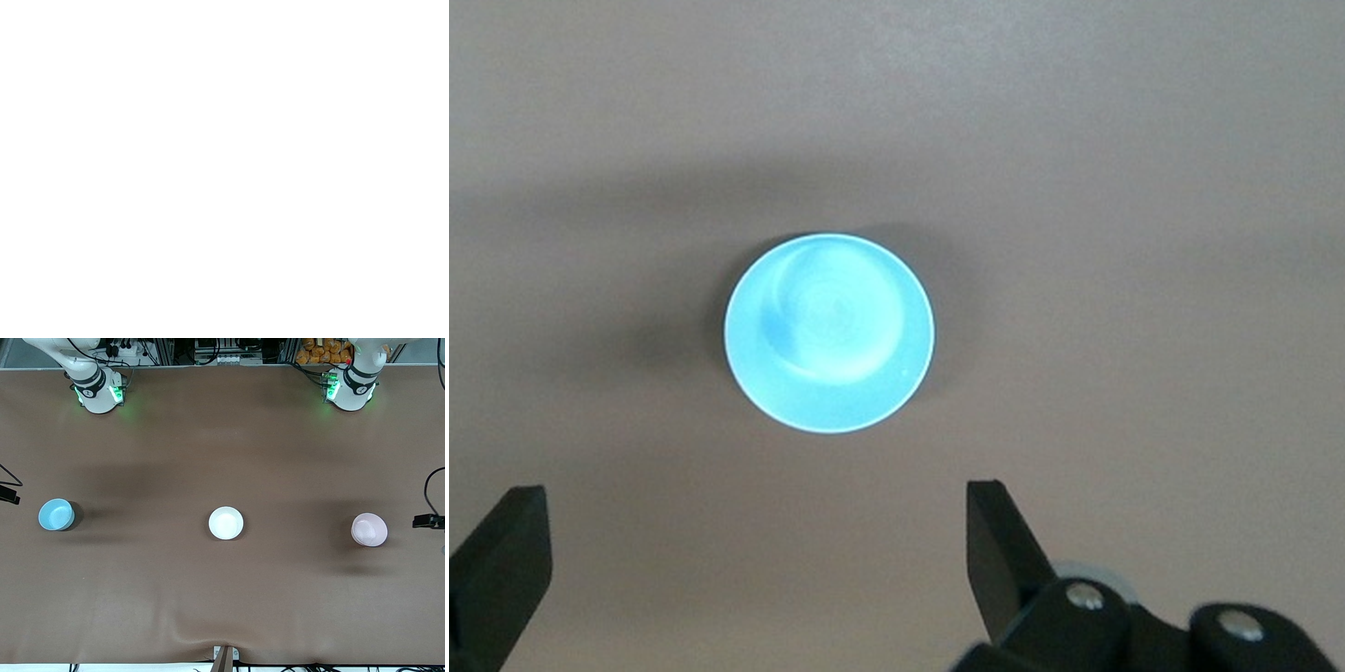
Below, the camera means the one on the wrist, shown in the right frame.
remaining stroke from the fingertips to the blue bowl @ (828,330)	0.28 meters.
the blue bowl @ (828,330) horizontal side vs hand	Right.
